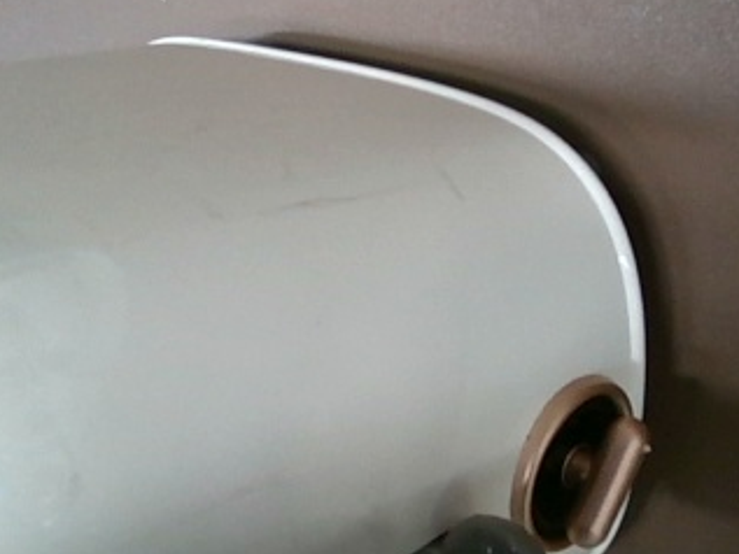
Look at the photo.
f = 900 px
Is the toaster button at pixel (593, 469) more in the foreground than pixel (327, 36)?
Yes
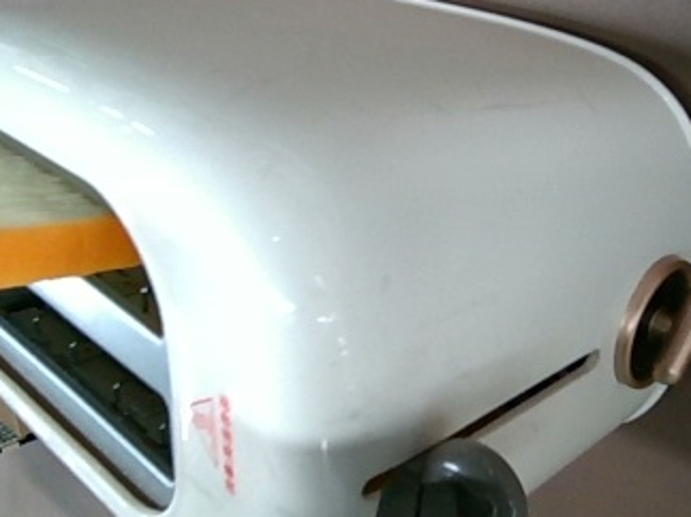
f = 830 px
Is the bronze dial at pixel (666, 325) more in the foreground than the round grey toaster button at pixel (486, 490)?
No
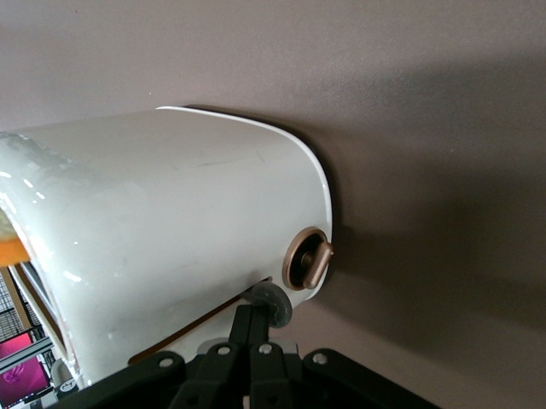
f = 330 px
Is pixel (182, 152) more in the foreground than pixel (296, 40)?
Yes
